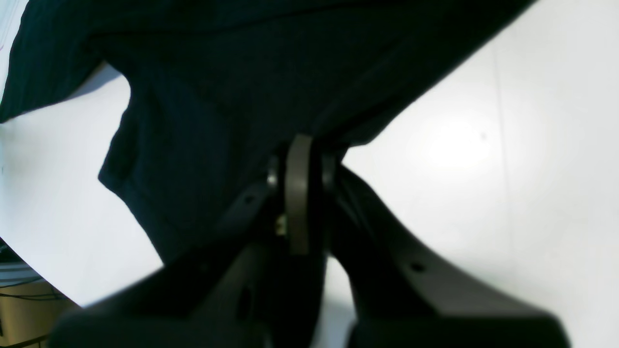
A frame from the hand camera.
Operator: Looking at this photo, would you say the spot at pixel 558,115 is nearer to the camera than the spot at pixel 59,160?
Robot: yes
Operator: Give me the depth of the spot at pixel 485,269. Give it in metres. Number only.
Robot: 0.084
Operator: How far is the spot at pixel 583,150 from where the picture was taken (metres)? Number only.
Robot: 0.074
